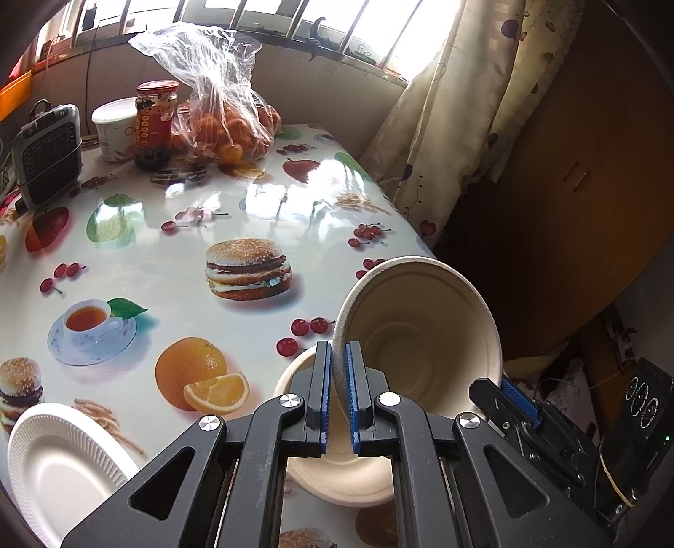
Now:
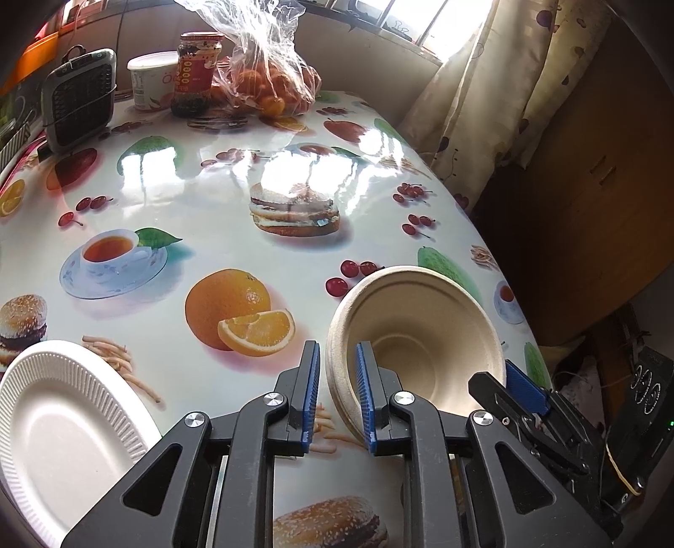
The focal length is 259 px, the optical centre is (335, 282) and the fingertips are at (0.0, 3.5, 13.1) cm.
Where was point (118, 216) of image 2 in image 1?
[91, 285]
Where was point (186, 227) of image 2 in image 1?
[151, 297]
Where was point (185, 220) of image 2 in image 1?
[150, 289]
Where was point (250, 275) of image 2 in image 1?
[208, 342]
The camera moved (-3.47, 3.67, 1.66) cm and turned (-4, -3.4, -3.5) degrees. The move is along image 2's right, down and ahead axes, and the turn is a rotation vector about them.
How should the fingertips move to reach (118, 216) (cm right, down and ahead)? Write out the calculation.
In image 1: (91, 285)
Lens distortion: too large to triangulate
Depth ≈ 17.0 cm
Right of the camera ≈ -20.0 cm
Down from the camera ≈ -6.1 cm
Offset = (right, down, depth) - fingertips = (-20.0, -6.1, 17.0) - (0.0, 3.5, 13.1) = (-20.0, -9.6, 3.9) cm
Would the fingertips close on that exact spot? no
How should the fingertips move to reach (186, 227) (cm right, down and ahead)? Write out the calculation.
In image 1: (151, 297)
Lens distortion: too large to triangulate
Depth ≈ 19.5 cm
Right of the camera ≈ -12.9 cm
Down from the camera ≈ -4.8 cm
Offset = (right, down, depth) - fingertips = (-12.9, -4.8, 19.5) - (0.0, 3.5, 13.1) = (-12.9, -8.3, 6.4) cm
Would the fingertips close on that exact spot? no
